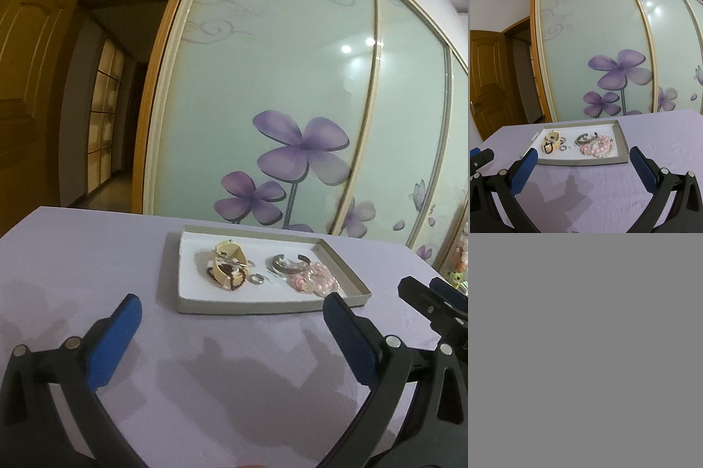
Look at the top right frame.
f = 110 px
Which is the more faraway one, the lilac-covered table at (x=665, y=140) or the spot at pixel (x=510, y=58)? The spot at pixel (x=510, y=58).
Which is closest to the camera between the spot at pixel (x=600, y=172) and the spot at pixel (x=606, y=97)? The spot at pixel (x=600, y=172).
Of the shallow grey cardboard tray at (x=584, y=162) and the spot at pixel (x=619, y=127), which one is farther from the camera? The spot at pixel (x=619, y=127).
Which is nearer in depth, the spot at pixel (x=551, y=28) or the spot at pixel (x=577, y=141)? The spot at pixel (x=577, y=141).
What distance is the spot at pixel (x=561, y=158) from the camera at? Give it in millimeters. No need to be exact. 281 millimeters.
